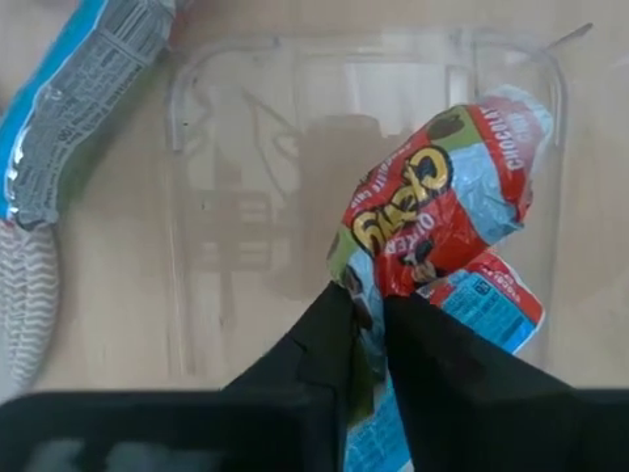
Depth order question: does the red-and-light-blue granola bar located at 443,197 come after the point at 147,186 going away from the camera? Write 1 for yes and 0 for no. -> 0
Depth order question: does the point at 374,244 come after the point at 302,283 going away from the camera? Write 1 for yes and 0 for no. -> 0
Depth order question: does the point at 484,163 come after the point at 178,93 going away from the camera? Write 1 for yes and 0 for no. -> 0
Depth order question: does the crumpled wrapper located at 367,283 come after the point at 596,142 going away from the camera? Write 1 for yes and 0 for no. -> 0
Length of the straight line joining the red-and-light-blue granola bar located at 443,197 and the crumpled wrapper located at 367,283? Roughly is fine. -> 25 mm
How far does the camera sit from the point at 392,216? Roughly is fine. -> 92 mm
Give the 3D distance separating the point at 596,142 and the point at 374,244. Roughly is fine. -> 113 mm
